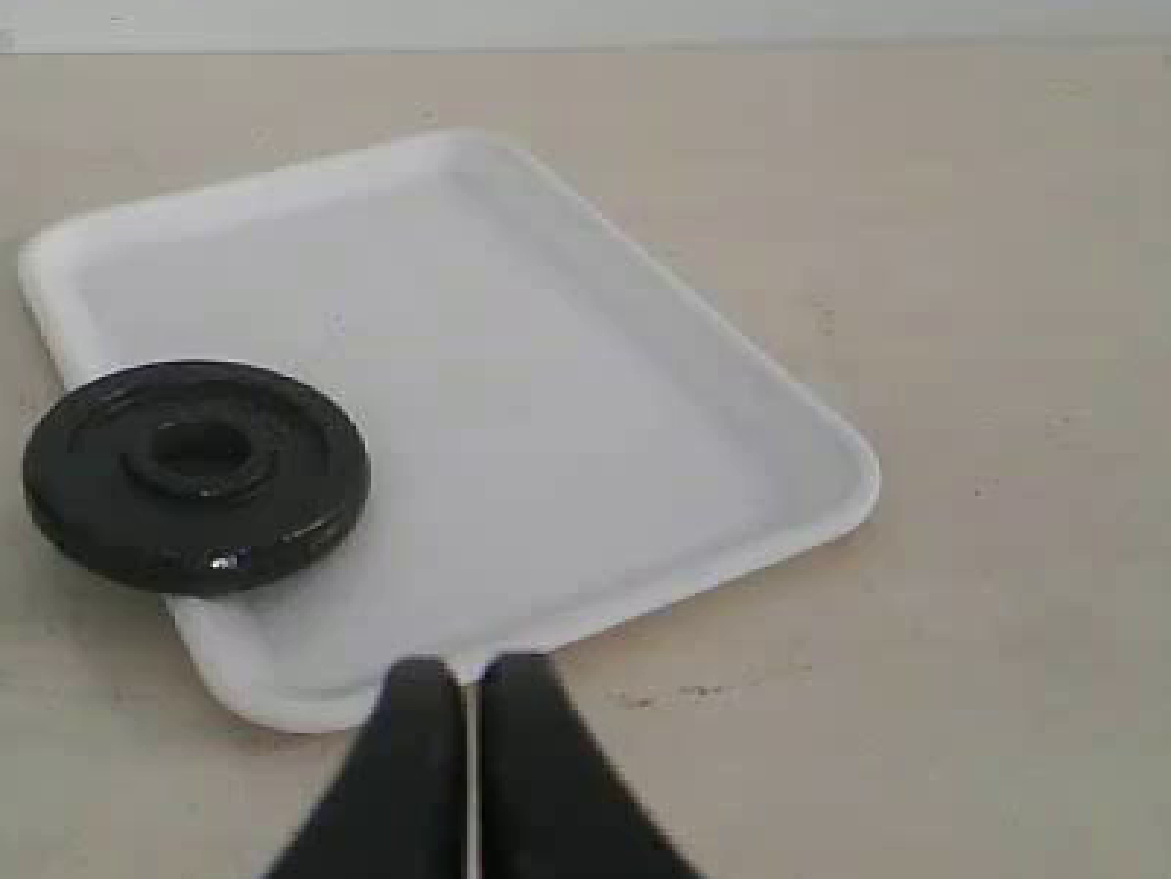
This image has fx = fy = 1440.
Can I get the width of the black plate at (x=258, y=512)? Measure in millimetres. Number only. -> 90
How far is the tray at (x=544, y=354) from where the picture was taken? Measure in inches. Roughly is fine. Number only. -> 19
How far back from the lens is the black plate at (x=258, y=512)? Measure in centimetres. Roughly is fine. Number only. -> 38
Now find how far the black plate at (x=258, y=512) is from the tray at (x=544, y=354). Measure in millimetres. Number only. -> 131
